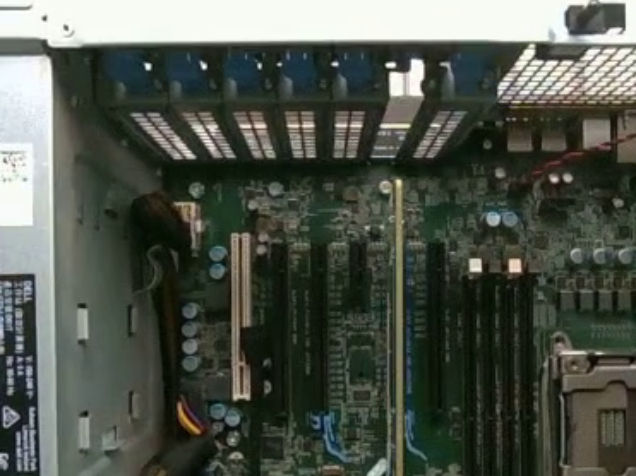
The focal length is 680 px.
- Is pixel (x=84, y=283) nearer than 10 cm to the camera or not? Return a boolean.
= false
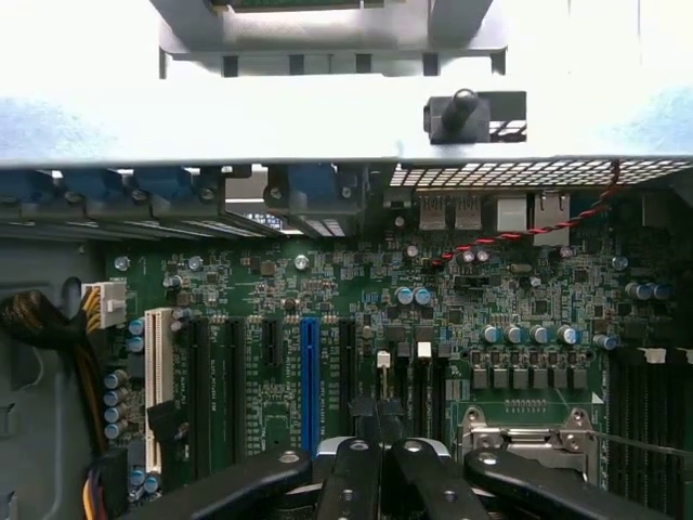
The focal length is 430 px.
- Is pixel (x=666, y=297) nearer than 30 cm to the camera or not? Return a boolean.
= true
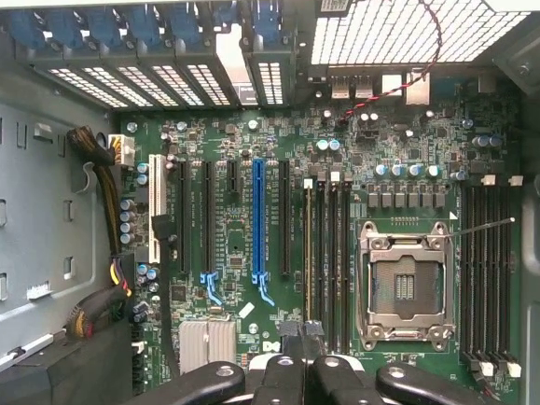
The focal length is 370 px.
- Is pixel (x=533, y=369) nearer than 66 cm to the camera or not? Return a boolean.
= true
